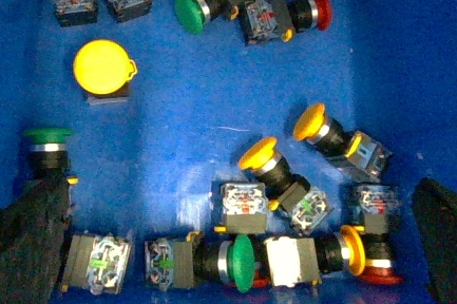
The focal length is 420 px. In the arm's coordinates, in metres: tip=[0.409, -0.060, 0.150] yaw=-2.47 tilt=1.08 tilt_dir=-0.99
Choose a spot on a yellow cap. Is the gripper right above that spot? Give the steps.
Yellow cap: at (101, 64)
Going straight down, the gripper lands at: (147, 291)
Offset right in the picture ≈ -0.048 m
Offset up in the picture ≈ 0.134 m
Picture right, in the arm's axes = (cos(yaw), sin(yaw)) = (cos(-2.47), sin(-2.47)) = (-0.783, -0.622)
Picture up, in the arm's axes = (-sin(yaw), cos(yaw)) = (0.622, -0.783)
Move = offset right * picture right + offset up * picture up = -0.048 * (-0.783, -0.622) + 0.134 * (0.622, -0.783) = (0.121, -0.075) m
Goal = tip + move = (0.409, -0.060) + (0.121, -0.075) = (0.530, -0.135) m
Distance to move = sqrt(0.121^2 + (-0.075)^2) = 0.142 m
Lined up (within 0.02 m)? 0.142 >= 0.02, so no
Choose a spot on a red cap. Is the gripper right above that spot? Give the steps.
Red cap: at (320, 8)
Going straight down, the gripper lands at: (147, 291)
Offset right in the picture ≈ 0.132 m
Offset up in the picture ≈ 0.230 m
Picture right, in the arm's axes = (cos(yaw), sin(yaw)) = (cos(-2.47), sin(-2.47)) = (-0.783, -0.622)
Picture up, in the arm's axes = (-sin(yaw), cos(yaw)) = (0.622, -0.783)
Move = offset right * picture right + offset up * picture up = 0.132 * (-0.783, -0.622) + 0.230 * (0.622, -0.783) = (0.040, -0.262) m
Goal = tip + move = (0.409, -0.060) + (0.040, -0.262) = (0.449, -0.322) m
Distance to move = sqrt(0.040^2 + (-0.262)^2) = 0.265 m
Lined up (within 0.02 m)? 0.265 >= 0.02, so no
